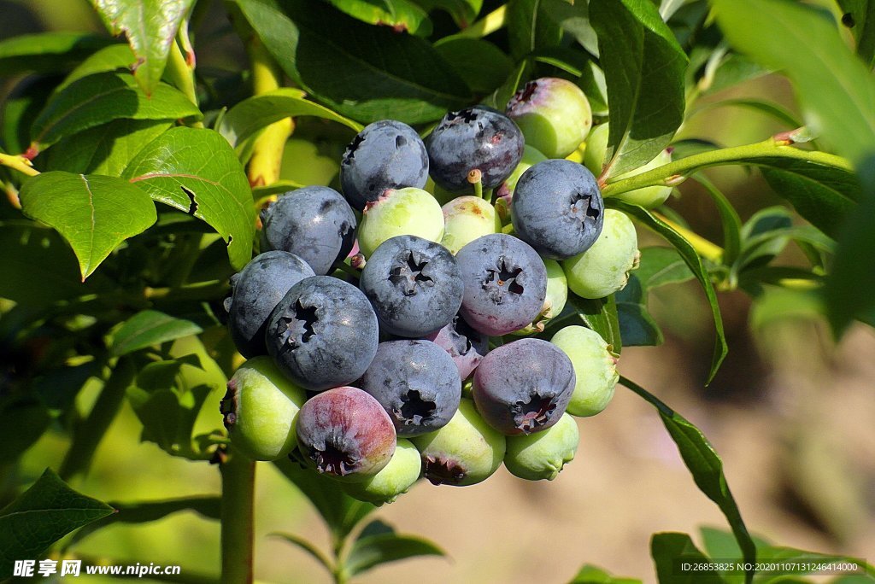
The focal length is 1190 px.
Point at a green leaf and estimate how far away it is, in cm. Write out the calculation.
Position in the image: (692, 265)
Edge pixels: (613, 198), (727, 351)
Apparent size = √((727 - 613)² + (351 - 198)²) = 191 px
Actual size ≈ 2.8 cm
Distance from the camera = focal length × actual size / apparent size = 1190 × 2.8 / 191 = 17.4 cm
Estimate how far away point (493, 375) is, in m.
0.166
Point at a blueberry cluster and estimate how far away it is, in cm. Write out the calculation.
Position in the image: (431, 303)
Edge pixels: (252, 458), (588, 129)
Apparent size = √((588 - 252)² + (458 - 129)²) = 470 px
Actual size ≈ 6.7 cm
Distance from the camera = focal length × actual size / apparent size = 1190 × 6.7 / 470 = 17.0 cm
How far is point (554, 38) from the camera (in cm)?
20.8
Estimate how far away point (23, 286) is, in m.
0.208
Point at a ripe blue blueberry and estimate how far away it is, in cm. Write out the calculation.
Position in the image: (323, 333)
Edge pixels: (306, 388), (339, 280)
Apparent size = √((339 - 306)² + (388 - 280)²) = 113 px
Actual size ≈ 1.5 cm
Distance from the camera = focal length × actual size / apparent size = 1190 × 1.5 / 113 = 15.8 cm
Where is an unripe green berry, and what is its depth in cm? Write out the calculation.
Position in the image: (261, 410)
Edge pixels: (257, 357), (265, 460)
Apparent size = √((265 - 257)² + (460 - 357)²) = 103 px
Actual size ≈ 1.4 cm
Distance from the camera = focal length × actual size / apparent size = 1190 × 1.4 / 103 = 16.2 cm
